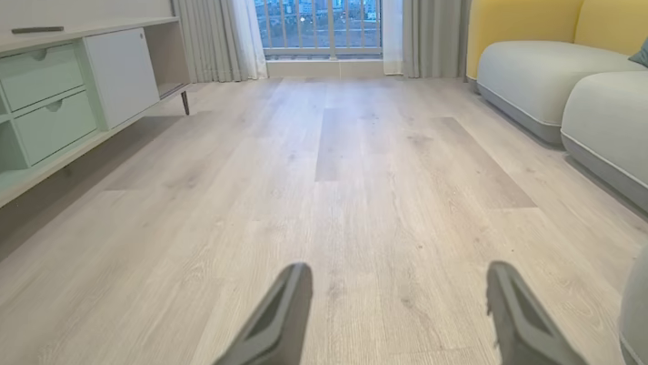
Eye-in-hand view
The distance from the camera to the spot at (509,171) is 164 cm.
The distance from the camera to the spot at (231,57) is 376 cm.
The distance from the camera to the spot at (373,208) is 141 cm.
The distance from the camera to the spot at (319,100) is 298 cm.
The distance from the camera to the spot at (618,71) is 161 cm.
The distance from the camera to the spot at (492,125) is 225 cm.
